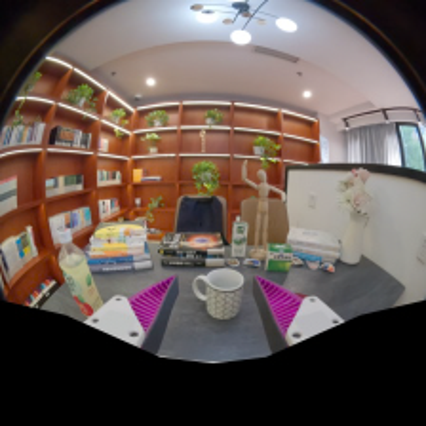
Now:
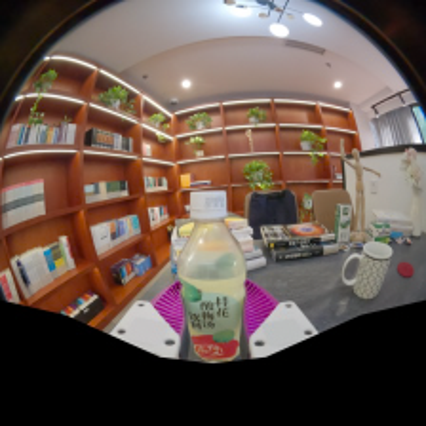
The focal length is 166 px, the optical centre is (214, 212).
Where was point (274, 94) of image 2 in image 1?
[236, 97]
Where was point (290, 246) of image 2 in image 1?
[176, 254]
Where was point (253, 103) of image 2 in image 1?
[213, 105]
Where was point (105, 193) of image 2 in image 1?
[63, 187]
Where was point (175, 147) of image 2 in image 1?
[132, 142]
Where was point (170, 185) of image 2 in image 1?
[123, 178]
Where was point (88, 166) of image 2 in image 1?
[51, 161]
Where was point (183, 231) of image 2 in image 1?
[99, 234]
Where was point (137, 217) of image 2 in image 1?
[90, 209]
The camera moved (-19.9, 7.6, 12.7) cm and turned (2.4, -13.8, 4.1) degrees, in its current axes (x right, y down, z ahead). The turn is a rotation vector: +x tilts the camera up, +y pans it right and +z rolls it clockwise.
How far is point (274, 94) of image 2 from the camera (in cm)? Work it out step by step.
Same point in image 1: (236, 97)
Lens distortion: too large to triangulate
Estimated depth ≈ 192.8 cm
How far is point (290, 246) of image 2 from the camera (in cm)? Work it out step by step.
Same point in image 1: (176, 254)
Lens distortion: too large to triangulate
Estimated depth ≈ 43.4 cm
